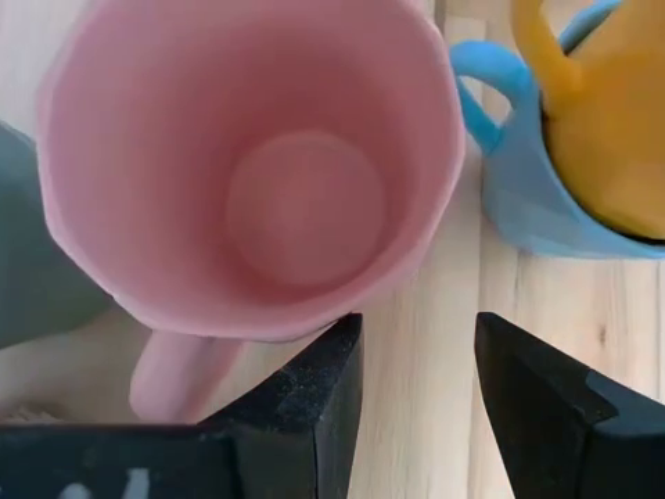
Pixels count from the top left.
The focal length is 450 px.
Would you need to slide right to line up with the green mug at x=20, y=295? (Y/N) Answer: N
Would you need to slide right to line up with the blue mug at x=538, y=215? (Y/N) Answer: Y
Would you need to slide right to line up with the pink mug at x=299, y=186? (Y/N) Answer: N
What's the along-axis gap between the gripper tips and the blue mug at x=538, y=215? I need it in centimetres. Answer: 6.8 cm
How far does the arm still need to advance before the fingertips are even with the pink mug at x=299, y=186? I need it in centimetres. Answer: 8.9 cm
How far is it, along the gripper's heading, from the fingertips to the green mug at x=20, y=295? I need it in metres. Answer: 0.019 m
